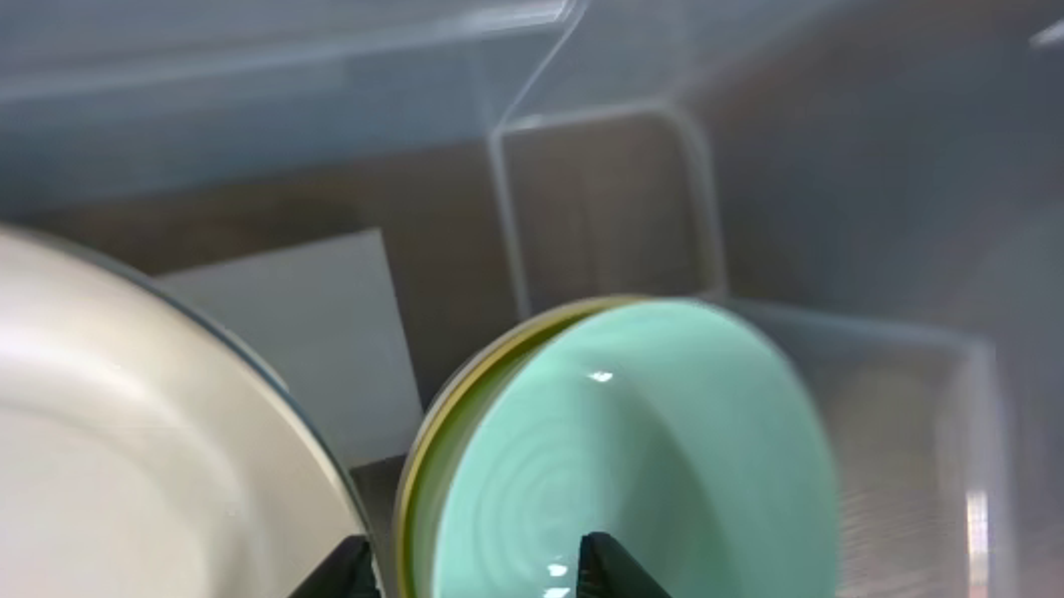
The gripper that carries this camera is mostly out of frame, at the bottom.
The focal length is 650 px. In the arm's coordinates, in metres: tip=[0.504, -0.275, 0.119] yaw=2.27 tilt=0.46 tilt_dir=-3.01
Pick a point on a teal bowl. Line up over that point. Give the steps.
Teal bowl: pixel (649, 436)
Going straight down, the gripper lands at: (387, 416)
Gap right in the image ≈ 0.078 m
Gap up in the image ≈ -0.004 m
Image right, in the arm's axes = (cos(yaw), sin(yaw)) = (cos(2.27), sin(2.27)) = (-0.644, 0.765)
Image up, in the arm's axes = (-sin(yaw), cos(yaw)) = (-0.765, -0.644)
Move = gap right × image right + gap up × image up = 0.078 × (-0.644, 0.765) + (-0.004) × (-0.765, -0.644) = (-0.047, 0.062) m
Goal = tip + move = (0.504, -0.275) + (-0.047, 0.062) = (0.457, -0.213) m
Distance to move = √((-0.047)² + 0.062²) = 0.078 m
Lined up before the move (within 0.02 m)? 0.078 ≥ 0.02, so no
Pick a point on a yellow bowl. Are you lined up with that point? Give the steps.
Yellow bowl: pixel (456, 408)
Going straight down, the gripper lands at: (387, 416)
Gap right in the image ≈ 0.011 m
Gap up in the image ≈ 0.012 m
Image right, in the arm's axes = (cos(yaw), sin(yaw)) = (cos(2.27), sin(2.27)) = (-0.644, 0.765)
Image up, in the arm's axes = (-sin(yaw), cos(yaw)) = (-0.765, -0.644)
Move = gap right × image right + gap up × image up = 0.011 × (-0.644, 0.765) + 0.012 × (-0.765, -0.644) = (-0.016, 0.001) m
Goal = tip + move = (0.504, -0.275) + (-0.016, 0.001) = (0.488, -0.274) m
Distance to move = √((-0.016)² + 0.001²) = 0.016 m
Lined up (within 0.02 m)? 0.016 < 0.02, so yes
